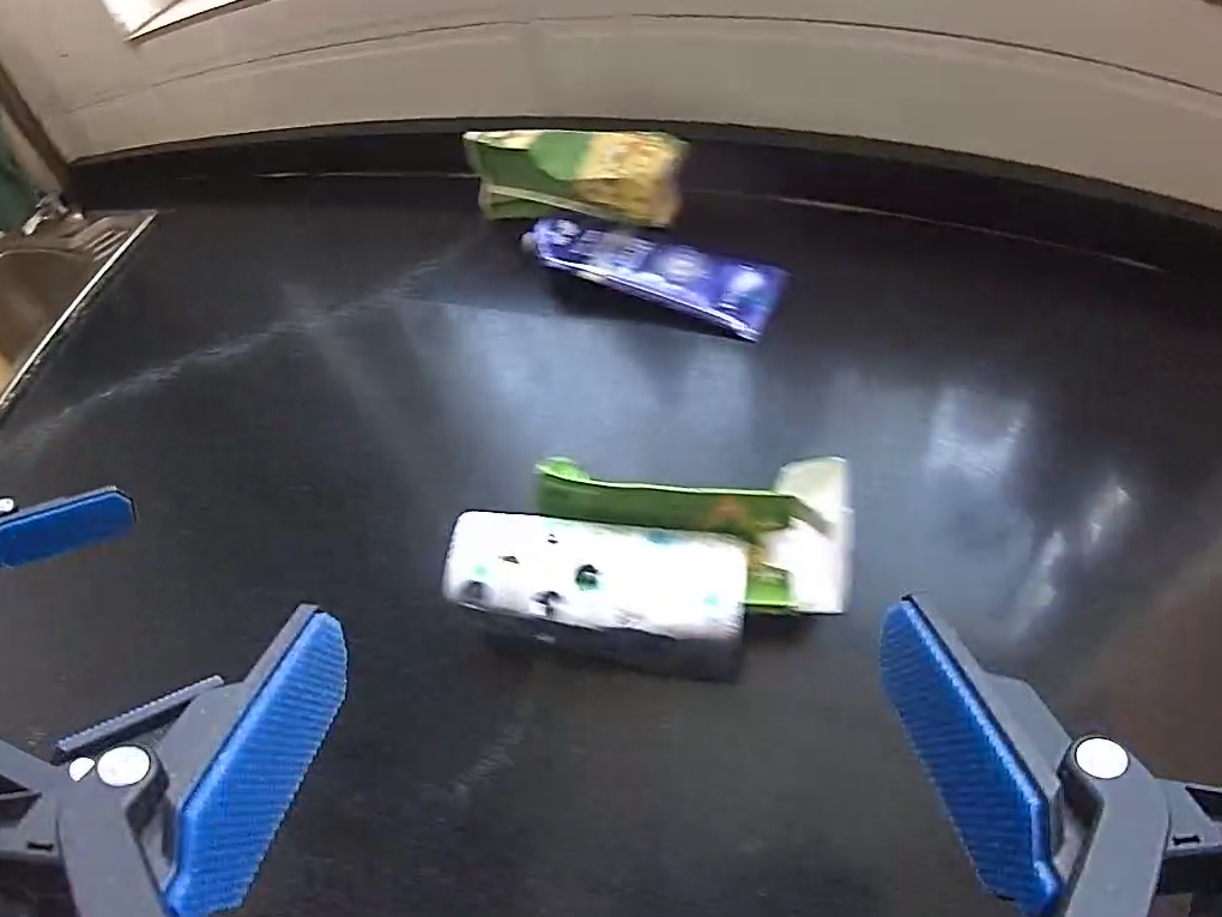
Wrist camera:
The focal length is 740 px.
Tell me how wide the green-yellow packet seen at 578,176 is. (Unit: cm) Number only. 4.8
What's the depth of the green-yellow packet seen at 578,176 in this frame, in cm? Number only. 40.3
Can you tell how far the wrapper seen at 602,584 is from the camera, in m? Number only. 0.264
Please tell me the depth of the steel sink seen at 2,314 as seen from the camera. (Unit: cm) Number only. 69.3
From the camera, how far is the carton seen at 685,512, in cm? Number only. 27.0
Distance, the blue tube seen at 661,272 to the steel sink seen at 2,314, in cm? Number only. 86.5
